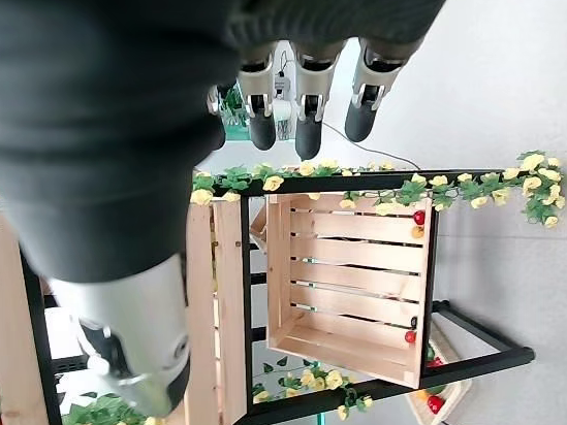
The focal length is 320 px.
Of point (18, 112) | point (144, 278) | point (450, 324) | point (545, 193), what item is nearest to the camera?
point (18, 112)

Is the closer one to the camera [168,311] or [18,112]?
[18,112]

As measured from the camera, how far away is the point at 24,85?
4.7 centimetres

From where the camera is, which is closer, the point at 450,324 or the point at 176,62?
the point at 176,62

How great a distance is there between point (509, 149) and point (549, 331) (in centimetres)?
45.1

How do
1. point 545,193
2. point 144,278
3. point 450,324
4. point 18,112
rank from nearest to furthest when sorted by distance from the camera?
point 18,112, point 144,278, point 545,193, point 450,324

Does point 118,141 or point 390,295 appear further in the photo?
point 390,295

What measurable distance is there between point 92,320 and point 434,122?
4.164ft

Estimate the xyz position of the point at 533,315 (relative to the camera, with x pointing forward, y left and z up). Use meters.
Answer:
(0.794, -0.596, -0.247)

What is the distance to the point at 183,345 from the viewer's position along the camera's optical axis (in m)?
0.087

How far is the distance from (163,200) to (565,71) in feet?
3.159

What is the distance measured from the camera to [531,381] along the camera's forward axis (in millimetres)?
781

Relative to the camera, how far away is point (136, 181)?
0.192ft

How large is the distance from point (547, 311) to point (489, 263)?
0.176 m

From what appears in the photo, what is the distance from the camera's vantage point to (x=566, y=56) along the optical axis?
733mm

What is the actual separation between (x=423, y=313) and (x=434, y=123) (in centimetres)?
71.4

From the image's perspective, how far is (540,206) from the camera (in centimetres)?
71.1

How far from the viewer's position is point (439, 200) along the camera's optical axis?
0.653 meters

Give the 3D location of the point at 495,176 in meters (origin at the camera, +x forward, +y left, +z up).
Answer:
(0.639, -0.397, 0.066)

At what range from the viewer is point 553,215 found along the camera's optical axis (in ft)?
2.332

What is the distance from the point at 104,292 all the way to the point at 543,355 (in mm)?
987

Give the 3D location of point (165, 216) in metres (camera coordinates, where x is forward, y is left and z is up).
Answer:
(0.067, 0.025, -0.001)

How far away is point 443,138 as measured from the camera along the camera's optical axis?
44.15 inches
